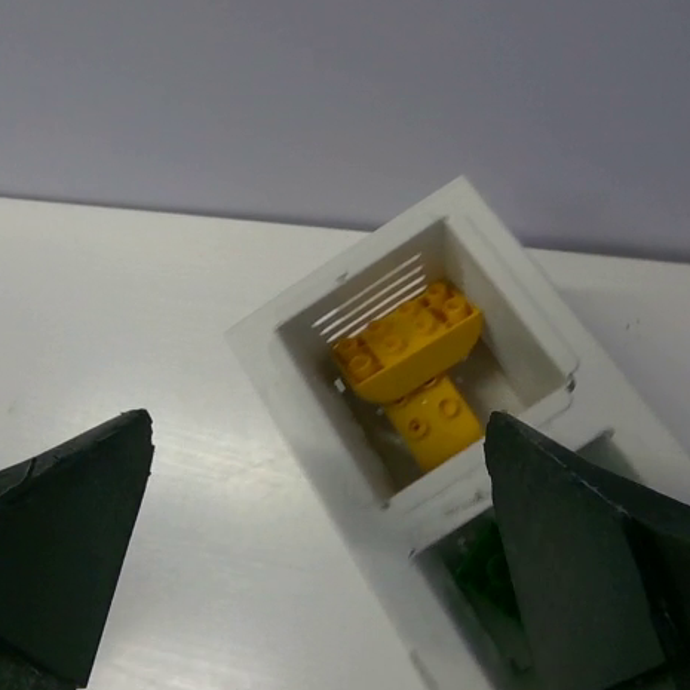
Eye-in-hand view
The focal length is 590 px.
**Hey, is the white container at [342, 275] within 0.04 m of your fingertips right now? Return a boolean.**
False

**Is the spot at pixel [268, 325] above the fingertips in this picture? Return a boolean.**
True

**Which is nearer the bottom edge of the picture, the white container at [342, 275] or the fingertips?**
The fingertips

